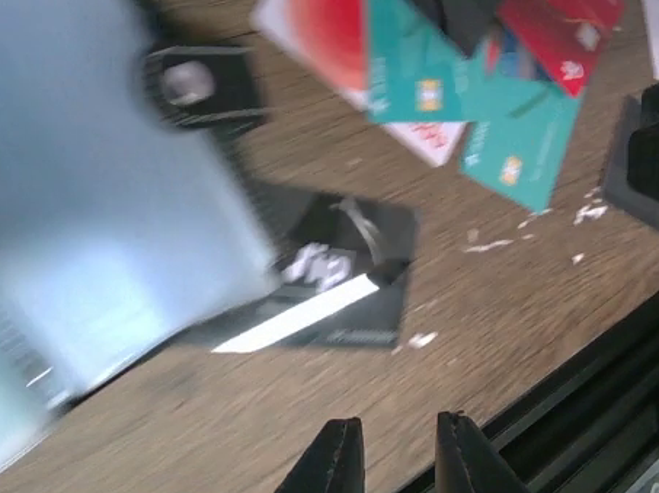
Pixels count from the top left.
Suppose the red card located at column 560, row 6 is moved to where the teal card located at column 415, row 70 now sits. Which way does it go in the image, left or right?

left

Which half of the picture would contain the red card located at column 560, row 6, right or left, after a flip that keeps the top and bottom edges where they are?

left

